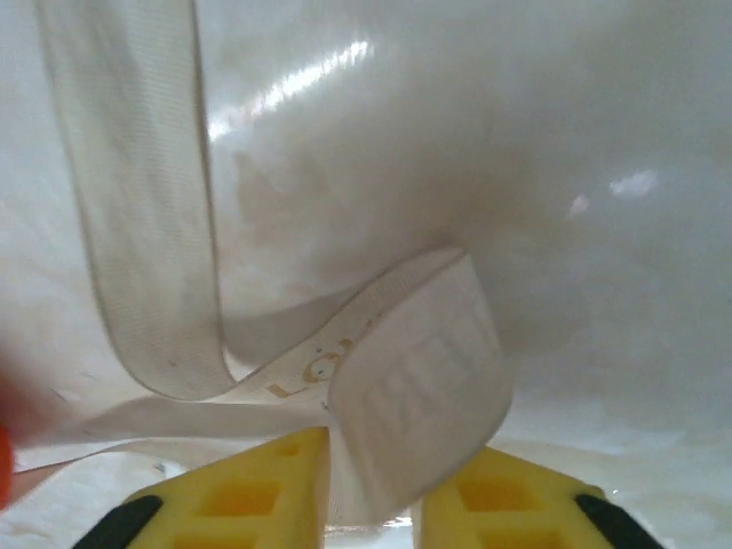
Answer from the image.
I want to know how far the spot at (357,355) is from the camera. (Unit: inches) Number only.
3.6
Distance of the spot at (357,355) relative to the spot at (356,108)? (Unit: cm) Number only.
4.7
